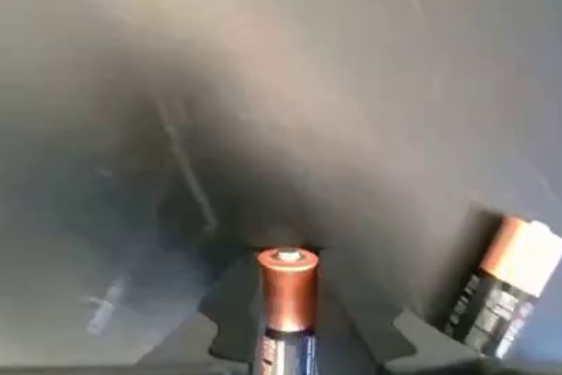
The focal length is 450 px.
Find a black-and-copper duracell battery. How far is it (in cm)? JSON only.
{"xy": [491, 311], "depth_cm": 10.3}
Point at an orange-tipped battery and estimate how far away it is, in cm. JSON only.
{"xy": [287, 264], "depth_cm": 9.2}
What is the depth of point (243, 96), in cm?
9.2
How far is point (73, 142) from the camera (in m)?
0.090
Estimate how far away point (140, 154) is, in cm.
9.2
